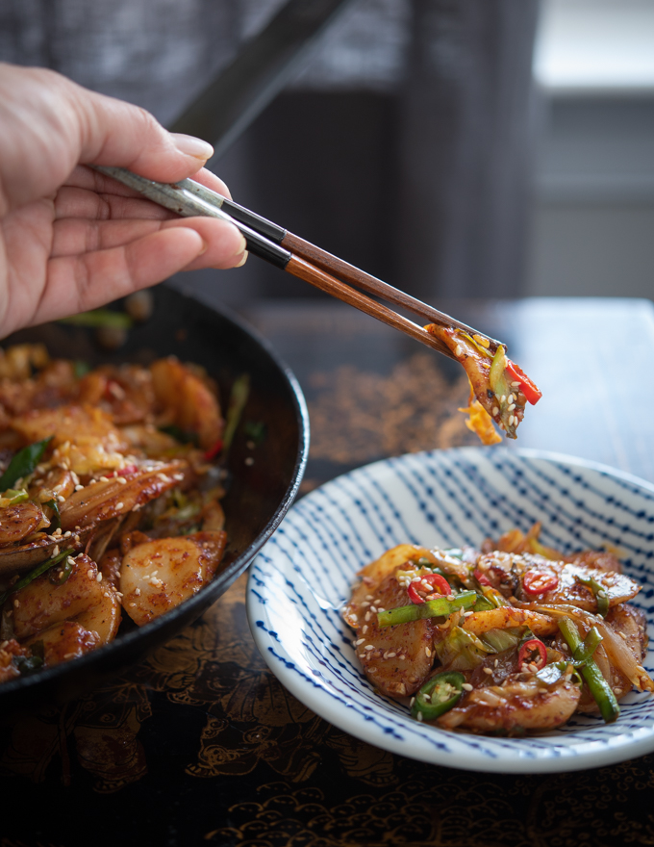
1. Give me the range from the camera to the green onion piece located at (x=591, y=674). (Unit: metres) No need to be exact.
0.46 m
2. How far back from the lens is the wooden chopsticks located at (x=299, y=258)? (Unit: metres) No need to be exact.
0.50 m
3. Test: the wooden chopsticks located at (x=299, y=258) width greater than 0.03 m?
no
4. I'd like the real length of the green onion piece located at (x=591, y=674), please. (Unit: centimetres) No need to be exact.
5 cm
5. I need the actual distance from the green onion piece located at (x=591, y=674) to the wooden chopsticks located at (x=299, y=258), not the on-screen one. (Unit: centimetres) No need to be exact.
21 cm
